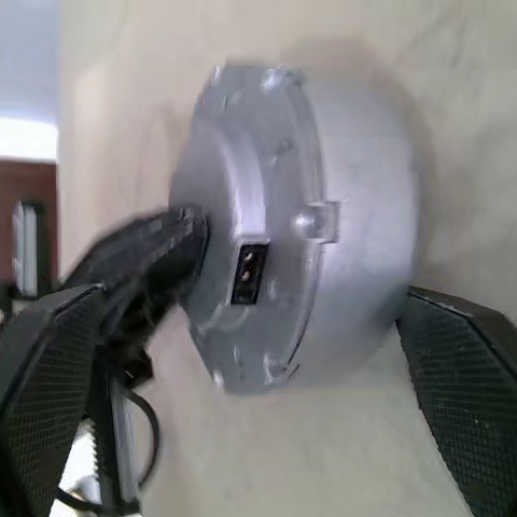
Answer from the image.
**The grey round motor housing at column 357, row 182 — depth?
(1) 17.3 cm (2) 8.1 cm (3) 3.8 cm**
2

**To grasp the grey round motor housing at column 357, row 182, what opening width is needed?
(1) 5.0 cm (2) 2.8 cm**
1

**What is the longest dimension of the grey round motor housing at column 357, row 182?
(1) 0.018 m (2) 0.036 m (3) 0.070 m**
3

